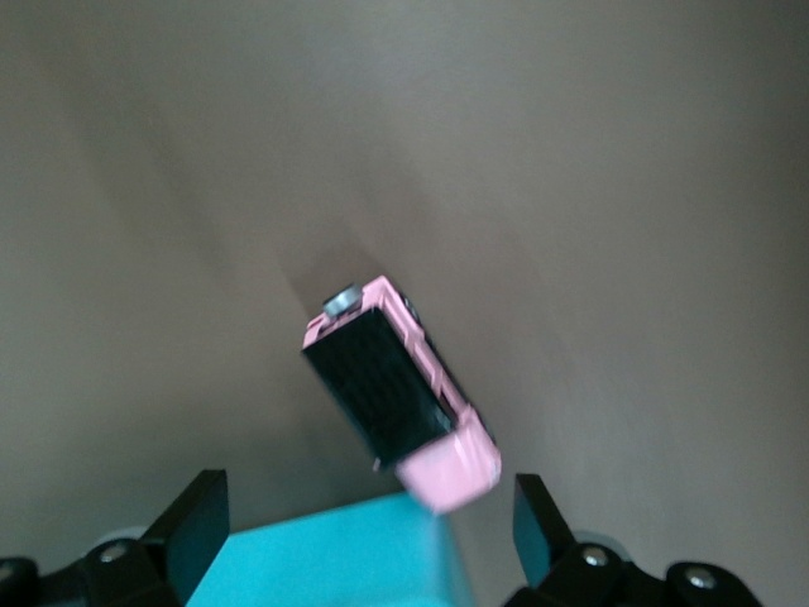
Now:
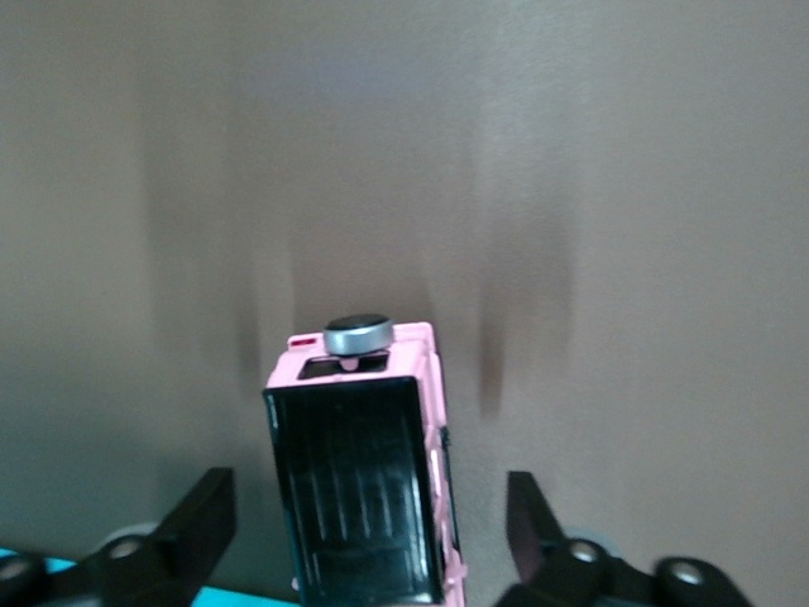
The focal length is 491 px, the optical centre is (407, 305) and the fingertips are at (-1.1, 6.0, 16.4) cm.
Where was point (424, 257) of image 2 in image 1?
[353, 226]
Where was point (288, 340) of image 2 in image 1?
[307, 326]
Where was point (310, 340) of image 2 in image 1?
[319, 320]
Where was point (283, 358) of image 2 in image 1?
[307, 335]
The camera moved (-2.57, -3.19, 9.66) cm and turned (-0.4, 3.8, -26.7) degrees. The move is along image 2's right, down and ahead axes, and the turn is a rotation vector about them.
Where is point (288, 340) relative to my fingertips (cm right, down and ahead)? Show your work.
In image 1: (307, 326)
Lens distortion: small
With the camera's turn undone = (307, 326) rotated by (0.4, -3.8, 26.7) degrees = (276, 268)
Shift in y = 268 − 340 = -72 px
Pixels from centre = 268 − 305 = -37 px
Depth = (focal length × move down − pixels from centre × move ahead) ÷ shift = (491 × (-3.19) − (-37) × 9.66) ÷ (-72) = (-1566.29 − (-357.42)) ÷ (-72) = -1208.87 ÷ (-72) = 16.8 cm
Right of the camera = (x − centre x) × depth ÷ focal length = (288 − 407) × 16.8 ÷ 491 = -4.1 cm
Down from the camera = (y − centre y) × depth ÷ focal length = (340 − 305) × 16.8 ÷ 491 = 1.2 cm
Offset = (right, down, depth) − fingertips = (-4.1, 1.2, 16.8) − (-1.1, 6.0, 16.4) = (-3.0, -4.8, 0.4) cm
Between the fingers? no
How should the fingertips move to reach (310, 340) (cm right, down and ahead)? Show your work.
In image 1: (319, 320)
Lens distortion: small
With the camera's turn undone = (319, 320) rotated by (0.4, -3.8, 26.7) degrees = (290, 268)
Shift in y = 268 − 340 = -72 px
Pixels from centre = 268 − 305 = -37 px
Depth = (focal length × move down − pixels from centre × move ahead) ÷ shift = (491 × (-3.19) − (-37) × 9.66) ÷ (-72) = (-1566.29 − (-357.42)) ÷ (-72) = -1208.87 ÷ (-72) = 16.8 cm
Right of the camera = (x − centre x) × depth ÷ focal length = (310 − 407) × 16.8 ÷ 491 = -3.3 cm
Down from the camera = (y − centre y) × depth ÷ focal length = (340 − 305) × 16.8 ÷ 491 = 1.2 cm
Offset = (right, down, depth) − fingertips = (-3.3, 1.2, 16.8) − (-1.1, 6.0, 16.4) = (-2.2, -4.8, 0.4) cm
Between the fingers? no
